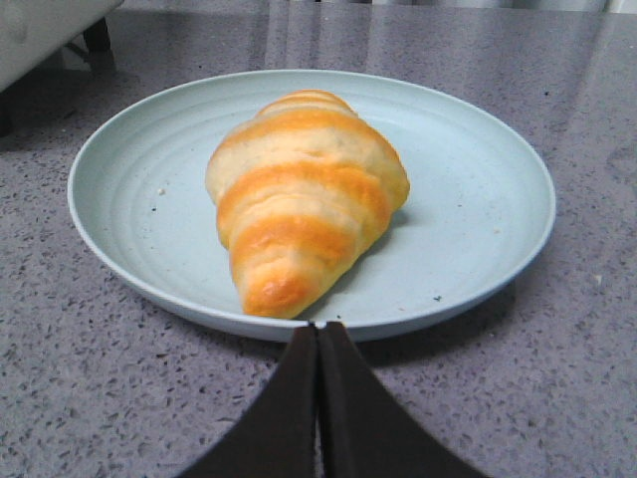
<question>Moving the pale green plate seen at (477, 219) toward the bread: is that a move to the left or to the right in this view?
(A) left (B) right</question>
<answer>A</answer>
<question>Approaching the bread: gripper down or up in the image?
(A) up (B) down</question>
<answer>A</answer>
